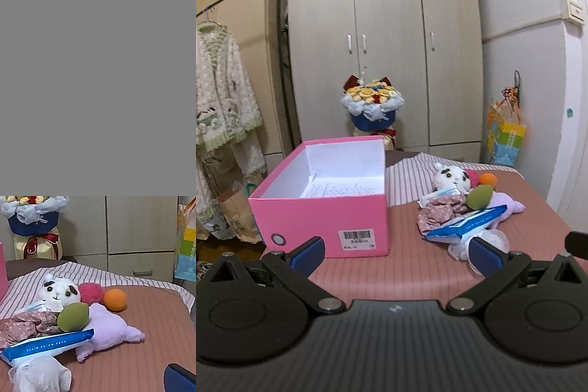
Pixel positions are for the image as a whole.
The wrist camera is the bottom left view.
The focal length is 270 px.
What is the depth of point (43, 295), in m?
0.45
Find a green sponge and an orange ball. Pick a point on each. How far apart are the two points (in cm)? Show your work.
Green sponge: pixel (73, 317), depth ~ 38.6 cm
Orange ball: pixel (115, 300), depth ~ 47.9 cm
Gap across the image ~ 7.9 cm
Depth gap = 47.9 - 38.6 = 9.3 cm
Total distance = sqrt(gap across the image**2 + depth gap**2) = sqrt(7.9**2 + 9.3**2) = 12.2 cm
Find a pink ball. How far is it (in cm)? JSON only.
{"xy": [91, 292], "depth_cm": 48.2}
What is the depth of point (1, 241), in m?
1.20
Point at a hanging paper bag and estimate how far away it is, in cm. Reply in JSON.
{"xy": [194, 250], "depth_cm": 81.3}
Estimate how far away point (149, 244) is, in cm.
124.0
